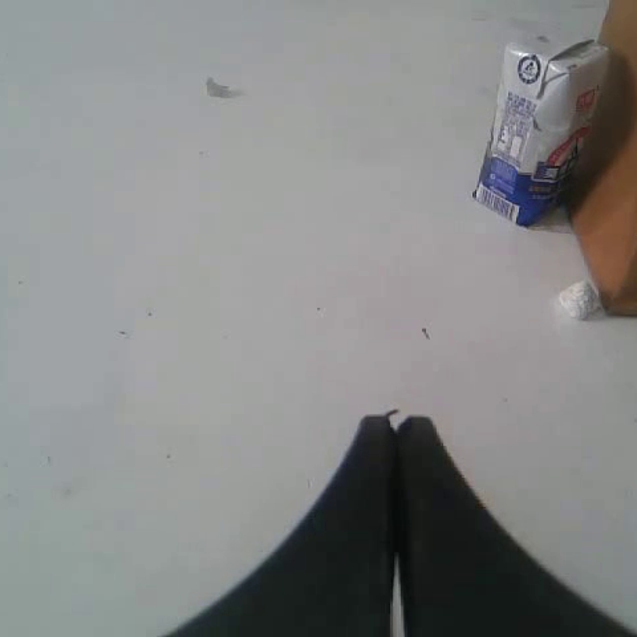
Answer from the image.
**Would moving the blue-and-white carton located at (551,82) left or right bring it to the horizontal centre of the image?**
left

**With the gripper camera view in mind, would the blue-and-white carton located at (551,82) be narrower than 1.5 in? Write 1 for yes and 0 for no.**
0

